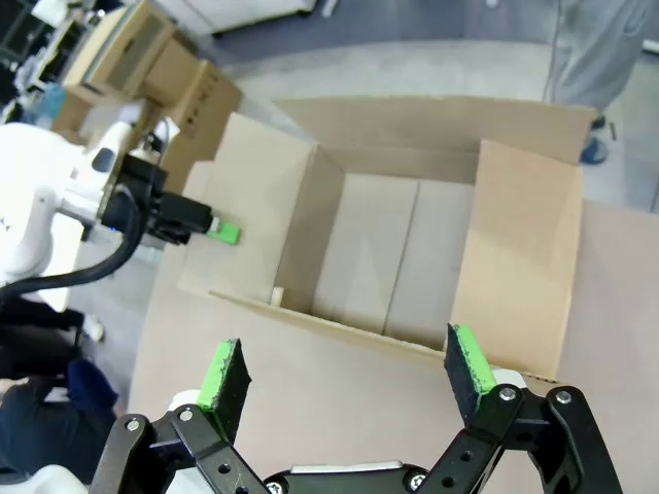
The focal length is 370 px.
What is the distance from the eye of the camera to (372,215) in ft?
1.963

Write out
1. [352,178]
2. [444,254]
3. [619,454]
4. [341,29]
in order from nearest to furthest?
1. [619,454]
2. [444,254]
3. [352,178]
4. [341,29]

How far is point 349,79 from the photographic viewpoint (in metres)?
1.687

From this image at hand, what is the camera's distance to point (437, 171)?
0.511 meters

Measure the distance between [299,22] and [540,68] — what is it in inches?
59.62

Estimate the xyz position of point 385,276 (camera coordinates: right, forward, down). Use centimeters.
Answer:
(8.3, 56.1, 2.9)

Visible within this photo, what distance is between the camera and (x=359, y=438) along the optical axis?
51.7cm

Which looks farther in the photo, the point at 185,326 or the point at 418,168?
the point at 185,326

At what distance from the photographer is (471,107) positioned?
0.325 meters

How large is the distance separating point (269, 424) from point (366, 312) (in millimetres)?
274

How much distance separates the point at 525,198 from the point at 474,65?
51.50 inches

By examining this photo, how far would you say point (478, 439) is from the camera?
7.9cm

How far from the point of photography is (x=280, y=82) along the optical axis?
6.397 ft

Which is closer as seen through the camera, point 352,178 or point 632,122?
point 352,178

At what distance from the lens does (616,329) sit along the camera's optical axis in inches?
14.28

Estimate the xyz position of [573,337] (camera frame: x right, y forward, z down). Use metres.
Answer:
(0.303, 0.394, 0.100)

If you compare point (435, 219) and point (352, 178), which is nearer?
point (435, 219)

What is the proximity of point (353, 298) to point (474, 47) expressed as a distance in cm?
138.5

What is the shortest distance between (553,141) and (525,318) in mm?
184

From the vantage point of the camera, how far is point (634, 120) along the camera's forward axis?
3.153 feet

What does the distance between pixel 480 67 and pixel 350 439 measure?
4.817 feet

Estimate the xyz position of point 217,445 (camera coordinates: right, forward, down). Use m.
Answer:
(-0.028, 0.084, 0.048)

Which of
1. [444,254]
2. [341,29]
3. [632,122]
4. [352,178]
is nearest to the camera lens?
[444,254]
